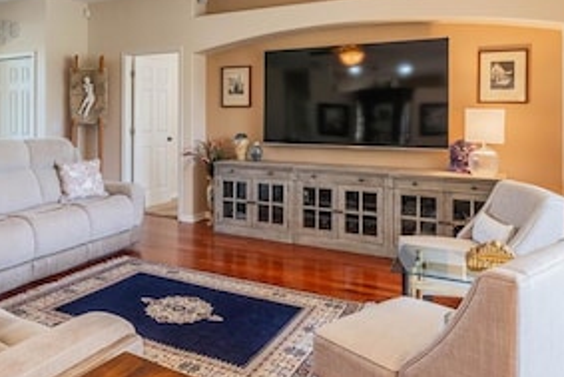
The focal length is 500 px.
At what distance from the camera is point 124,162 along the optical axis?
5.95 m

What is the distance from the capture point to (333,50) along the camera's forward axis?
4.97 meters

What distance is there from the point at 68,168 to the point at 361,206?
8.59ft

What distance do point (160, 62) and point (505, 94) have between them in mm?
4112

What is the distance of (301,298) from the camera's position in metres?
3.56

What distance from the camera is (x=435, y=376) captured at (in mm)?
1687

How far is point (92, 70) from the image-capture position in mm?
5710

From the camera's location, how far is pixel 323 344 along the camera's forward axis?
77.5 inches

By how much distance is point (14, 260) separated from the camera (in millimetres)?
3248

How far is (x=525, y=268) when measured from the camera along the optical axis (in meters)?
1.53

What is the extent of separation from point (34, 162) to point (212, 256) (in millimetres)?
1759

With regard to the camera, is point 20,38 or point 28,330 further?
point 20,38

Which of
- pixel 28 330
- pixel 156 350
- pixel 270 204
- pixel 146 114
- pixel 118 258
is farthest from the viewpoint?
pixel 146 114

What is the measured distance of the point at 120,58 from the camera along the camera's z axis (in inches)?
225

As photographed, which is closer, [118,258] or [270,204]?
[118,258]

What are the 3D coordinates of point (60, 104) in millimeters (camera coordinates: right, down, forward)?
(-2723, -1017, 5667)

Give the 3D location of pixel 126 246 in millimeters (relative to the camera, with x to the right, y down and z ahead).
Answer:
(-1431, 504, 4460)

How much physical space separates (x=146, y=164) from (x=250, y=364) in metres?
4.40

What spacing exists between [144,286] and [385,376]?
7.29 feet

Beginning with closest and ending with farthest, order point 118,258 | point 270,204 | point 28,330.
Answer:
point 28,330 < point 118,258 < point 270,204

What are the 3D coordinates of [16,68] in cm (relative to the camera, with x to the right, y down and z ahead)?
(-331, -147, 561)

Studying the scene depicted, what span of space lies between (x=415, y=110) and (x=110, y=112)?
352 cm
